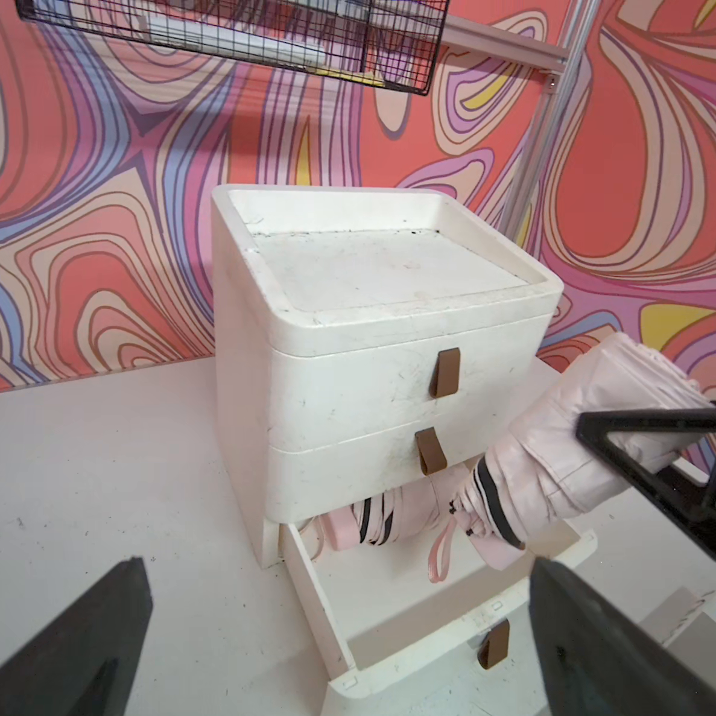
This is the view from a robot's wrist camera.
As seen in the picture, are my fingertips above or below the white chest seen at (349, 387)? below
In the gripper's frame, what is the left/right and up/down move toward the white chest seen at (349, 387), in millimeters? right 9, down 52
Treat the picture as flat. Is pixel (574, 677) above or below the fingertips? below
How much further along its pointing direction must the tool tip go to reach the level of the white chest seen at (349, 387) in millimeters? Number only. 171
